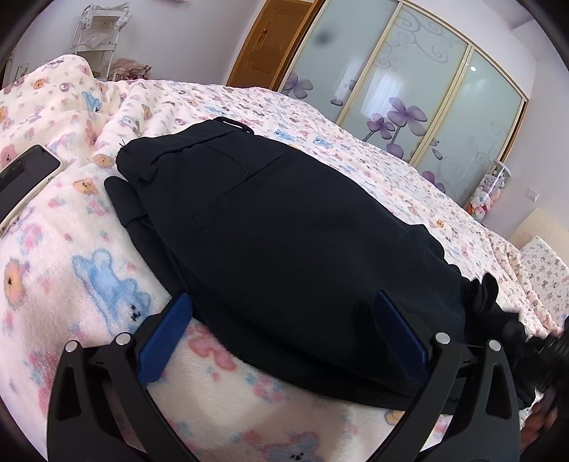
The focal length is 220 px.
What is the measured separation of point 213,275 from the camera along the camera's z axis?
106mm

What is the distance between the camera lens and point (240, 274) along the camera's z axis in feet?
0.363

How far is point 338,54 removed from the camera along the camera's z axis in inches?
62.46

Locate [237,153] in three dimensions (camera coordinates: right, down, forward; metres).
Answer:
(-0.039, -0.067, 0.172)

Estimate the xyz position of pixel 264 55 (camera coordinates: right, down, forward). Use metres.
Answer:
(-0.258, -2.342, 2.167)

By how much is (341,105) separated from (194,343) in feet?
7.480

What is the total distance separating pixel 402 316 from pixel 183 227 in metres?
0.122

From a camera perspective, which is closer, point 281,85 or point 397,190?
point 397,190

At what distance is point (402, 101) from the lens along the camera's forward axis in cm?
159.4

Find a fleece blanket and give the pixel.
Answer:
(89, 248)

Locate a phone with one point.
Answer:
(25, 174)

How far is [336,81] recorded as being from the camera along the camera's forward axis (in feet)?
5.730

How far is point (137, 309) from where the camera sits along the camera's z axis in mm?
80

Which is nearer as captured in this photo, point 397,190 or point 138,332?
point 138,332

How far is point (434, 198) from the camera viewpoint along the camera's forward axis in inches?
34.40

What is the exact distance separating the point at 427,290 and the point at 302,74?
2363 millimetres

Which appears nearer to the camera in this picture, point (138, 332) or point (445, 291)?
point (138, 332)

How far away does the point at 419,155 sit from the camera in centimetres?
177.3

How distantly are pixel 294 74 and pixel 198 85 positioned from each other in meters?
1.904
